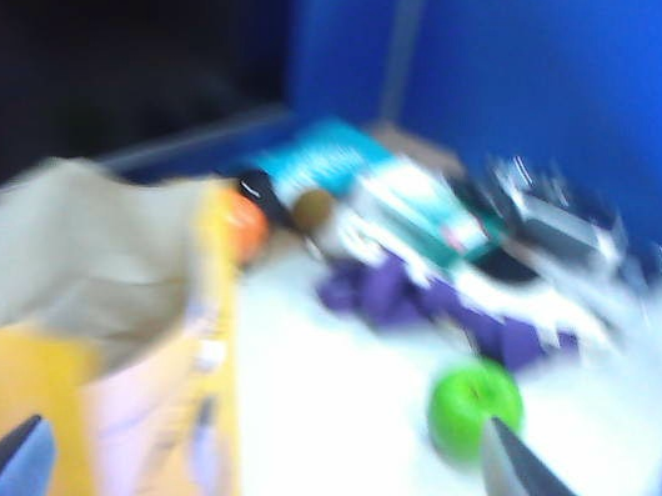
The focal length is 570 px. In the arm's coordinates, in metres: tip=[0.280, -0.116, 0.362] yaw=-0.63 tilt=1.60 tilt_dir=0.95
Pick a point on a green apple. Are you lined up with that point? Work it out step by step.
Green apple: at (476, 392)
Going straight down, the gripper lands: below the picture
Gap right in the picture ~ 0.143 m
Gap up in the picture ~ 0.272 m
Picture right, in the arm's axes = (cos(yaw), sin(yaw)) = (cos(-0.63), sin(-0.63)) = (0.808, -0.589)
Picture up, in the arm's axes = (-sin(yaw), cos(yaw)) = (0.589, 0.808)
Move = gap right * picture right + gap up * picture up = 0.143 * (0.808, -0.589) + 0.272 * (0.589, 0.808) = (0.276, 0.136) m
New position = tip + move = (0.280, -0.116) + (0.276, 0.136) = (0.556, 0.020) m
Length of the move = sqrt(0.276**2 + 0.136**2) = 0.308 m
Lined up (within 0.02 m)? 0.308 >= 0.02, so no
